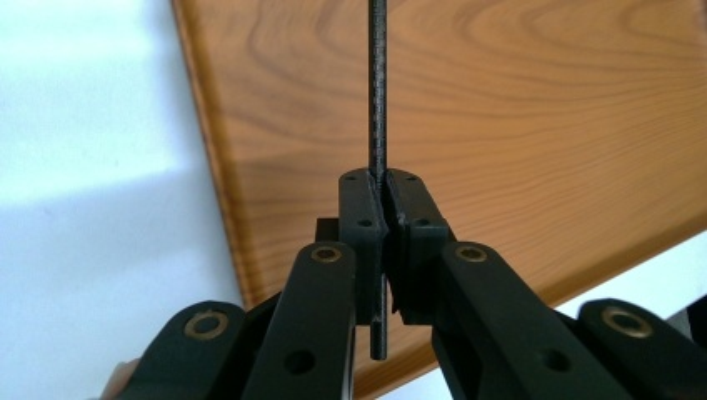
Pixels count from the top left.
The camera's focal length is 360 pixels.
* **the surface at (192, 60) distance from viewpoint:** 0.122 metres
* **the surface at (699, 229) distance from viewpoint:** 0.246 metres
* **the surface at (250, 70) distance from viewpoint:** 0.136 metres
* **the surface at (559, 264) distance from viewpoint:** 0.194 metres
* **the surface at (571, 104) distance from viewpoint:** 0.208 metres
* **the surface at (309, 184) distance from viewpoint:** 0.142 metres
